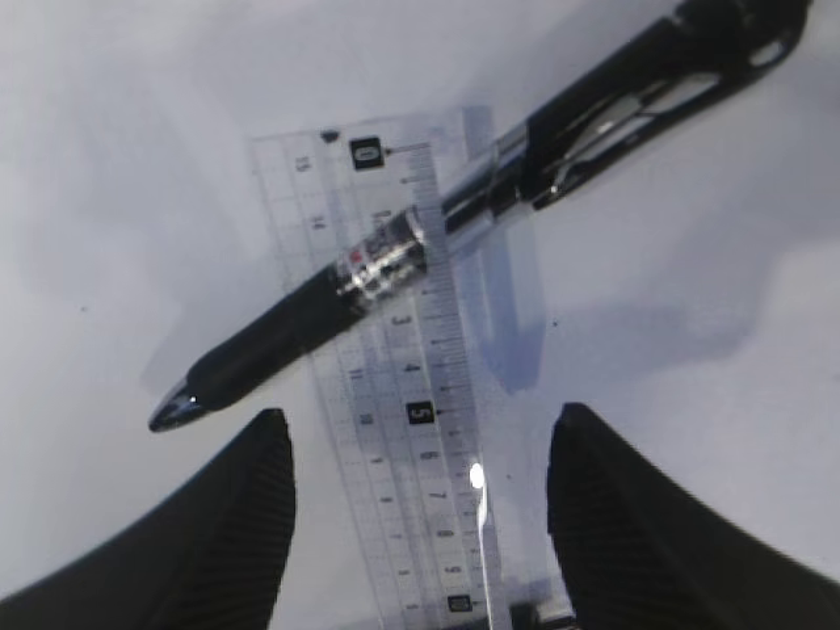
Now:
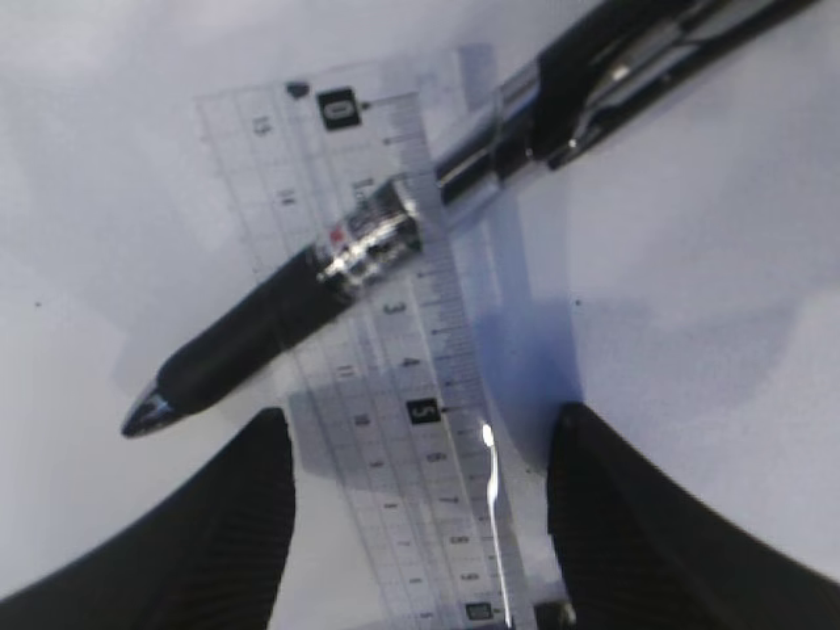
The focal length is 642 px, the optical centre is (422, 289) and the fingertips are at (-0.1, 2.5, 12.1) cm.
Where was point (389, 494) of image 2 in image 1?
[385, 489]
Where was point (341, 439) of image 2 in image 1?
[346, 436]
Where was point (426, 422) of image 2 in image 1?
[422, 423]
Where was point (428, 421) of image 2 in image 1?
[424, 422]
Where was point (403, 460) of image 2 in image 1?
[400, 457]
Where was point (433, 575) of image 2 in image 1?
[420, 567]
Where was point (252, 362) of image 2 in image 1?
[273, 365]
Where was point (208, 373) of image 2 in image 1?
[234, 372]
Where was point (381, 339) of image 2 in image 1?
[388, 347]
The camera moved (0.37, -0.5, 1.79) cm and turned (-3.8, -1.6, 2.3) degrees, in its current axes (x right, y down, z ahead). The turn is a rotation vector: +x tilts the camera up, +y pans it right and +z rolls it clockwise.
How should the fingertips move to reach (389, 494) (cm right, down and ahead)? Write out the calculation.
In image 1: (385, 489)
Lens distortion: small
With the camera's turn undone = (385, 489) rotated by (3.8, 1.6, -2.3) degrees = (411, 444)
Parallax in y = 444 - 494 = -50 px
Pixels from centre = 444 - 289 = 155 px
Depth = (focal length * move down - pixels from centre * move ahead) / parallax = (642 * (-0.5) - 155 * 1.79) / (-50) = (-321 - 277.45) / (-50) = -598.45 / (-50) = 12.0 cm
Right of the camera = (x - centre x) * depth / focal length = (389 - 422) * 12.0 / 642 = -0.6 cm
Down from the camera = (y - centre y) * depth / focal length = (494 - 289) * 12.0 / 642 = 3.8 cm
Offset = (right, down, depth) - fingertips = (-0.6, 3.8, 12.0) - (-0.1, 2.5, 12.1) = (-0.5, 1.3, -0.1) cm
Is that point where the fingertips would close? maybe
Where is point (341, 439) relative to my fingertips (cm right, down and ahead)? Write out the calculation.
In image 1: (346, 436)
Lens distortion: small
With the camera's turn undone = (346, 436) rotated by (3.8, 1.6, -2.3) degrees = (370, 394)
Parallax in y = 394 - 439 = -45 px
Pixels from centre = 394 - 289 = 105 px
Depth = (focal length * move down - pixels from centre * move ahead) / parallax = (642 * (-0.5) - 105 * 1.79) / (-45) = (-321 - 187.95) / (-45) = -508.95 / (-45) = 11.3 cm
Right of the camera = (x - centre x) * depth / focal length = (341 - 422) * 11.3 / 642 = -1.4 cm
Down from the camera = (y - centre y) * depth / focal length = (439 - 289) * 11.3 / 642 = 2.6 cm
Offset = (right, down, depth) - fingertips = (-1.4, 2.6, 11.3) - (-0.1, 2.5, 12.1) = (-1.3, 0.1, -0.8) cm
Is that point where the fingertips would close? yes
